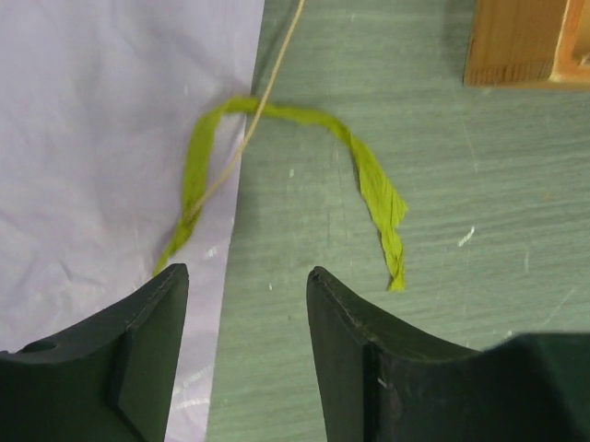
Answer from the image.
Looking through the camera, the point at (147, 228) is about 17.4 cm away.
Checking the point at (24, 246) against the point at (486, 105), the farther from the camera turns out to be the point at (486, 105).
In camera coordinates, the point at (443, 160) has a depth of 20.4 cm.
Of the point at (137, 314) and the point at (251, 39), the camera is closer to the point at (137, 314).
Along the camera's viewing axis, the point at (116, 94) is 15.6 cm out.
